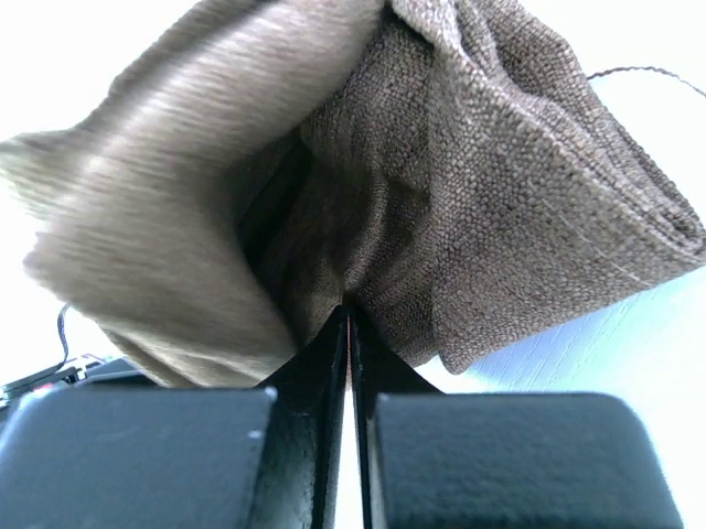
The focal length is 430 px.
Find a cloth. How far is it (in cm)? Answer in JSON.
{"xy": [417, 160], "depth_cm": 11.2}
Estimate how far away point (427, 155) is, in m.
0.11
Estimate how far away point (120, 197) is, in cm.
9.7
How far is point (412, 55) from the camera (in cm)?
10.3
